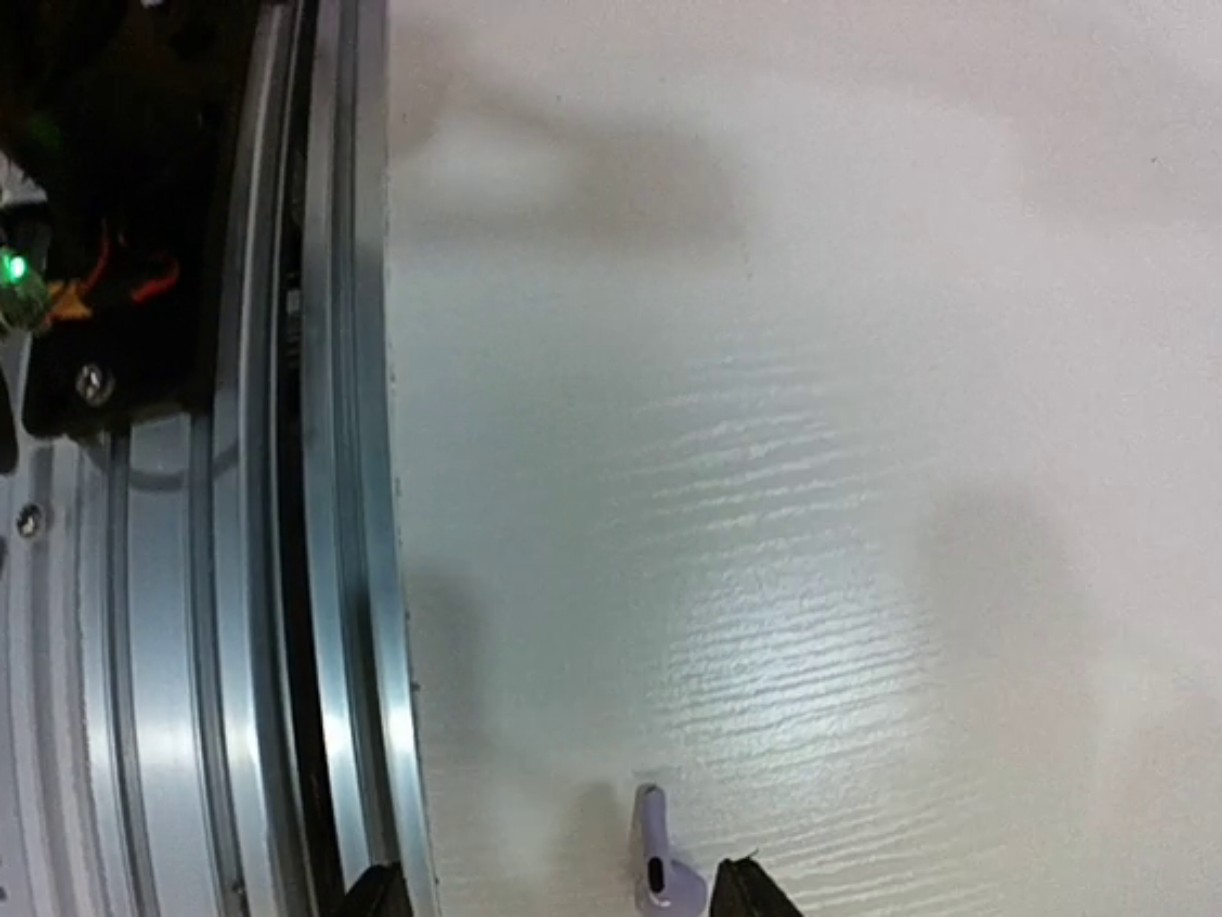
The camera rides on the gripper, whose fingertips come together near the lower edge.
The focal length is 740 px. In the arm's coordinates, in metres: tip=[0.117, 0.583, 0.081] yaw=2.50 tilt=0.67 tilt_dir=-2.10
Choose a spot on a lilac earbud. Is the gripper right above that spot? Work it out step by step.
Lilac earbud: at (664, 879)
Where the gripper would land: (585, 817)
Offset right in the picture: about 0.017 m
Offset up in the picture: about -0.013 m
Picture right, in the arm's axes = (cos(yaw), sin(yaw)) = (cos(2.50), sin(2.50)) = (-0.801, 0.598)
Picture up, in the arm's axes = (-sin(yaw), cos(yaw)) = (-0.598, -0.801)
Move = offset right * picture right + offset up * picture up = 0.017 * (-0.801, 0.598) + (-0.013) * (-0.598, -0.801) = (-0.006, 0.021) m
New position = tip + move = (0.117, 0.583) + (-0.006, 0.021) = (0.111, 0.604) m
Distance to move = sqrt((-0.006)^2 + 0.021^2) = 0.022 m
Lined up (within 0.02 m)? 0.022 >= 0.02, so no
